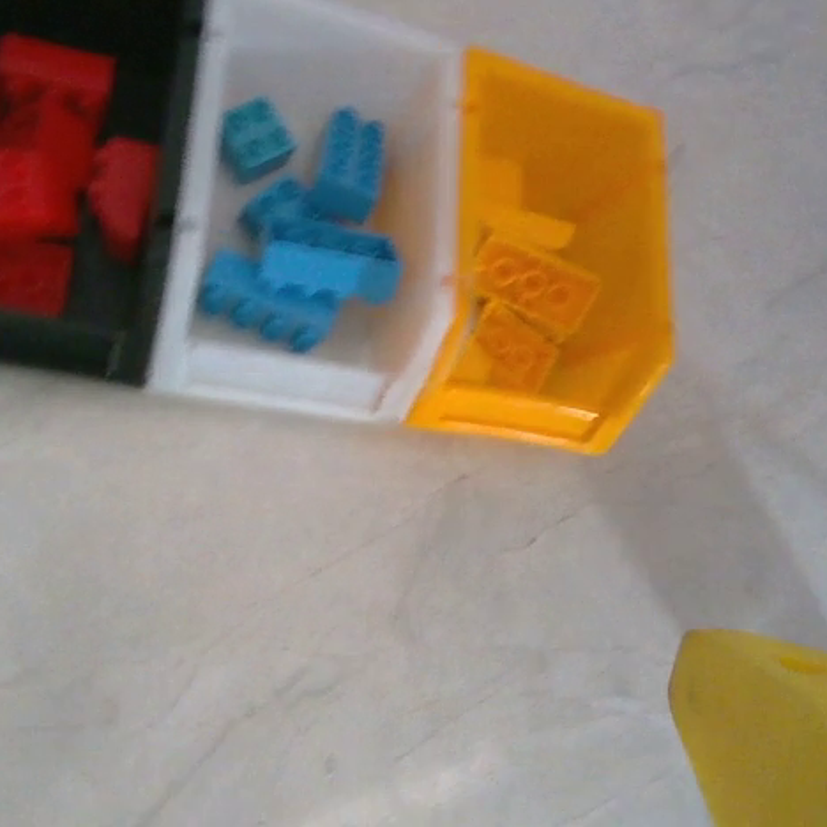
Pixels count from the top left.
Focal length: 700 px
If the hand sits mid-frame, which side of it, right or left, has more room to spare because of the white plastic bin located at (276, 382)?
right
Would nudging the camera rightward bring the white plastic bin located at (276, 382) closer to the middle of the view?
no
